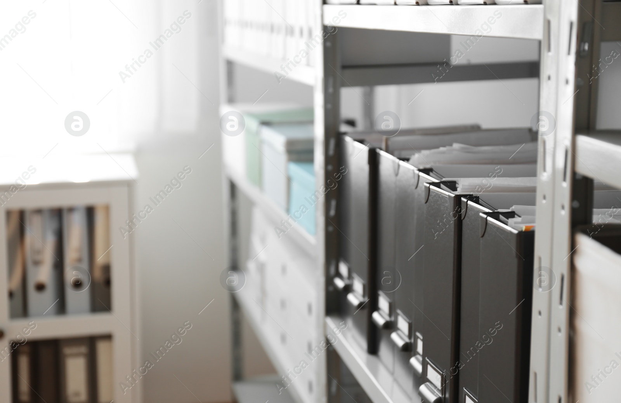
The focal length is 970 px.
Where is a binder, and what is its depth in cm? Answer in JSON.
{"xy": [386, 258], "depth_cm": 141.5}
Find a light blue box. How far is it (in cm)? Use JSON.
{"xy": [302, 194], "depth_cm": 178.3}
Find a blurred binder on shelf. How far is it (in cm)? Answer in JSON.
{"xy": [358, 240], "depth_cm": 150.5}
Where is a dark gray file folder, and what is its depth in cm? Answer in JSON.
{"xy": [409, 273], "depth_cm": 133.1}
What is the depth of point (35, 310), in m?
2.30
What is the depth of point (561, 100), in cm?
97.5
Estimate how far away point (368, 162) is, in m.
1.42
